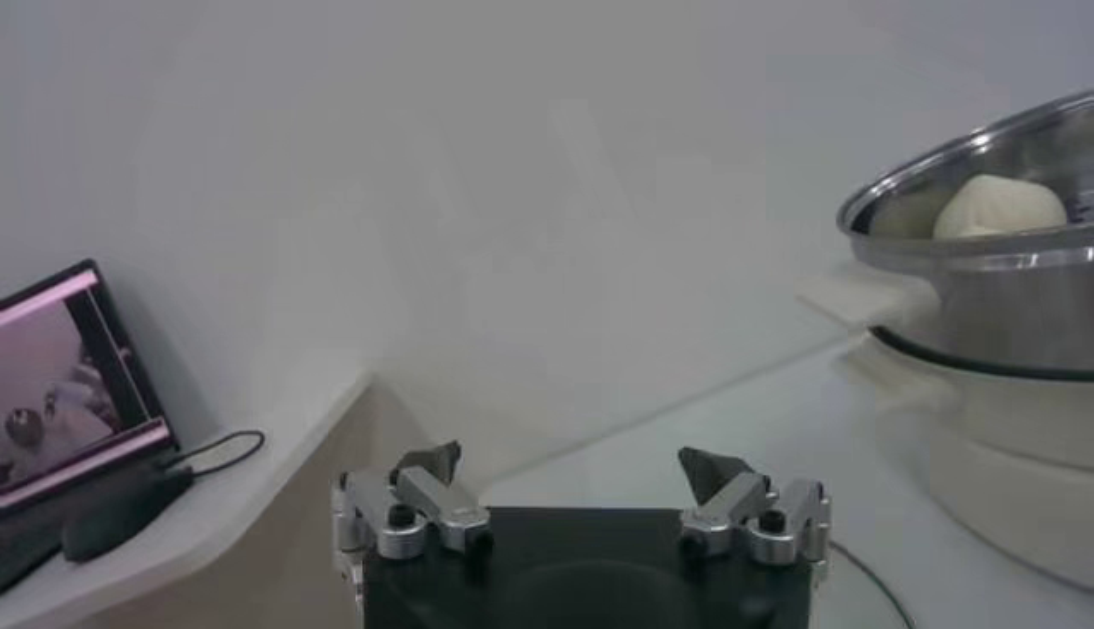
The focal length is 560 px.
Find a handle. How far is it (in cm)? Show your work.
Location: (860, 296)
Edges: (806, 284), (927, 314)
Size in pixels = sqrt((927 - 806)^2 + (314 - 284)^2) = 125 px
Actual size ≈ 7.5 cm
Distance from the camera = focal length * actual size / size in pixels = 560 * 7.5 / 125 = 33.6 cm
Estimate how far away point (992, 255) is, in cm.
26.1
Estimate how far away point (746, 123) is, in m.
0.61
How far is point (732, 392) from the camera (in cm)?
67.3
